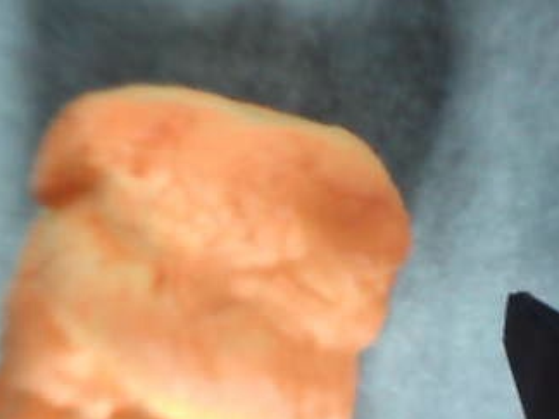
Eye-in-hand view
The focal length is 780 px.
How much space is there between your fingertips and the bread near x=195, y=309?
From the fingertips, the distance to the bread near x=195, y=309 comes to 1.7 cm.
